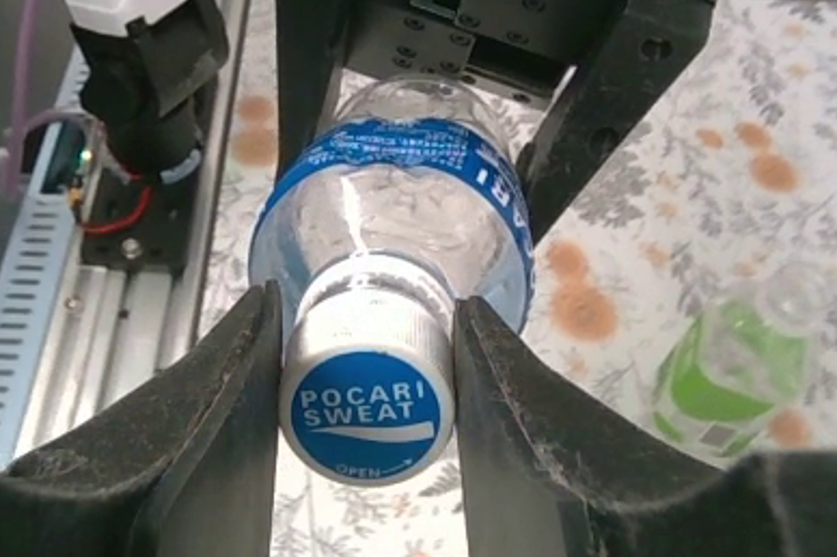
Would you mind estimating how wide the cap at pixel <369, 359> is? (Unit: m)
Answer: around 0.02 m
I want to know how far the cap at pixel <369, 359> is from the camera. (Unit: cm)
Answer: around 11 cm
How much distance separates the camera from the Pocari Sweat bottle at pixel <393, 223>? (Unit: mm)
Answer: around 166 mm
